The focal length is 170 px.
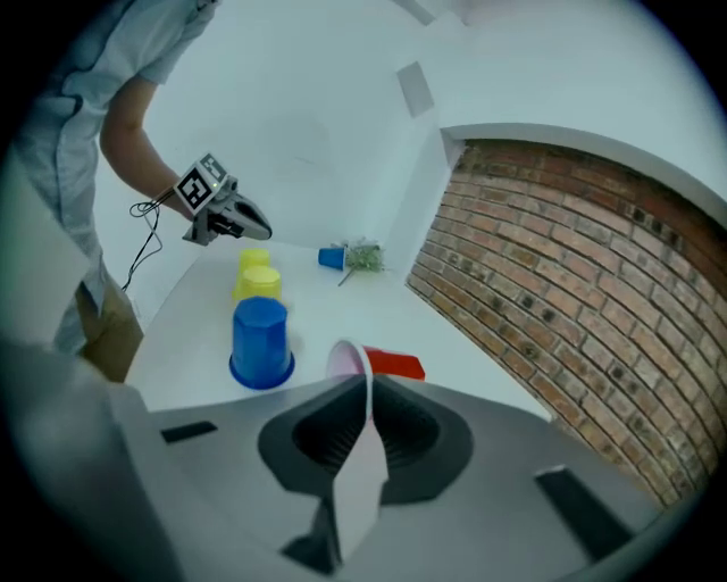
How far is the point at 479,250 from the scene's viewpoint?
0.57 metres

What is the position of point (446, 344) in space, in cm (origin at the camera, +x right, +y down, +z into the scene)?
(16.4, 11.6, 33.6)

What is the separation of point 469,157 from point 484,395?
0.87 m

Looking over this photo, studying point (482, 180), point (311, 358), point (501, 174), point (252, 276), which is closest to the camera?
point (252, 276)

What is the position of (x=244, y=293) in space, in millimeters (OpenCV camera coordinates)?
(-148, 4, 178)

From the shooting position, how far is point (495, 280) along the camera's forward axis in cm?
51.7

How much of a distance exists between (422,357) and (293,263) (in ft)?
1.28

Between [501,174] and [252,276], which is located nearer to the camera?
[252,276]

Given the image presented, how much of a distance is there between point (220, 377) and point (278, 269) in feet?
0.96

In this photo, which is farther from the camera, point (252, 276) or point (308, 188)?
point (308, 188)

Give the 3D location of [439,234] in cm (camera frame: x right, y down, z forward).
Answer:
(31.2, -24.9, 71.6)

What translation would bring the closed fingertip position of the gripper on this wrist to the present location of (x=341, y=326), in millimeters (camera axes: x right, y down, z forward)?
(-40, 8, 173)

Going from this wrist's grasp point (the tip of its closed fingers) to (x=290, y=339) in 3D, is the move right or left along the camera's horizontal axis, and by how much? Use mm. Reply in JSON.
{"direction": "left", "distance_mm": 101}

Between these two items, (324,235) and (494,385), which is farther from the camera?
(324,235)

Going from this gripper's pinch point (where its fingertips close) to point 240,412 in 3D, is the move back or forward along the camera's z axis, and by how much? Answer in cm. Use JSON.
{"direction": "back", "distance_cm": 5.6}

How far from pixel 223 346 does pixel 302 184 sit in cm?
62.9

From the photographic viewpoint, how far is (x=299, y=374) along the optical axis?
0.18 m

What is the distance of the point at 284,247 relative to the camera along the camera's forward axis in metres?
0.54

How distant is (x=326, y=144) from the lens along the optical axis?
20.90 inches

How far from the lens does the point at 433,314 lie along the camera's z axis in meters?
0.46

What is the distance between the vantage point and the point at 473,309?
0.58 m

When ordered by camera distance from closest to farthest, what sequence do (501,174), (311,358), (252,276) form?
(252,276)
(311,358)
(501,174)

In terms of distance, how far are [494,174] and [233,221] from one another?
0.84 metres

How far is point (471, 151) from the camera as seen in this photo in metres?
0.56

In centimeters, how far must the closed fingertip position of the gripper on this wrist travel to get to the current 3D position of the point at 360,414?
2.8

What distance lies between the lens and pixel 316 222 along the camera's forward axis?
26.34 inches

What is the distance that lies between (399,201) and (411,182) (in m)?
0.10
